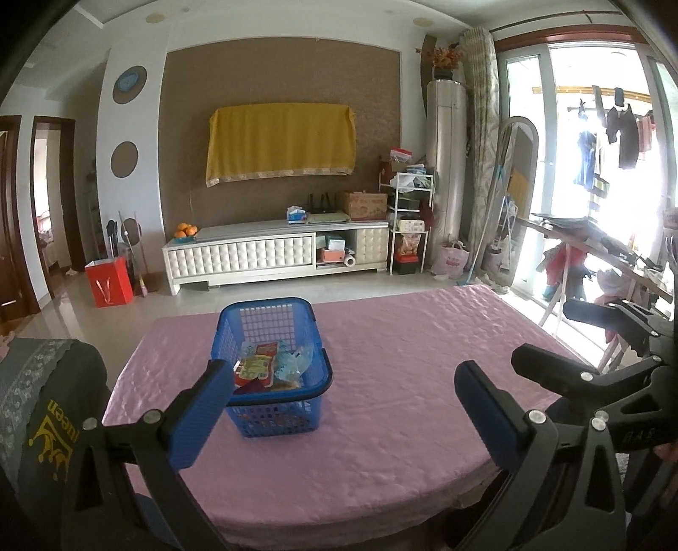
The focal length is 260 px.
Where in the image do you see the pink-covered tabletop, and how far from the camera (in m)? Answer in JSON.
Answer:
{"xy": [424, 382], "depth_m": 0.484}

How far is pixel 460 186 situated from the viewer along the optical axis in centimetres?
193.3

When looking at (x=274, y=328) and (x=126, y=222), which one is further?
(x=126, y=222)

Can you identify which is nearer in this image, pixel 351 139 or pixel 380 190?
pixel 351 139

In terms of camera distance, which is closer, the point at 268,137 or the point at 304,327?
the point at 304,327

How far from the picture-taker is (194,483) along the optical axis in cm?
24.9

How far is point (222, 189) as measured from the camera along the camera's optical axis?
1.815 m

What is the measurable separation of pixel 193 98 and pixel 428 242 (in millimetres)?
2339

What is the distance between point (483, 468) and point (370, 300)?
0.577m

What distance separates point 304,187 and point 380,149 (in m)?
0.745

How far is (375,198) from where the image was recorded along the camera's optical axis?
6.306 ft

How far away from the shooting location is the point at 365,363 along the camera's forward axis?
54.1cm

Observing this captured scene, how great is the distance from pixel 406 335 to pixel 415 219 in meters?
1.528

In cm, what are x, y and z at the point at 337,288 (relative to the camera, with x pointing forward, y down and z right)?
(185.9, 3.3, -4.6)

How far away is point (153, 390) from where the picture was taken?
1.310 feet

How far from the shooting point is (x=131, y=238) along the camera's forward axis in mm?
1628

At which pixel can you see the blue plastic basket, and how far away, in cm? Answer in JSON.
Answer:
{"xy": [271, 365], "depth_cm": 45.9}

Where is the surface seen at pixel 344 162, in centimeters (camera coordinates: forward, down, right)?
(193.4, -98.5, 1.0)

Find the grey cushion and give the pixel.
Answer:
(47, 407)

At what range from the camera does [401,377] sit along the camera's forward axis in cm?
49.7
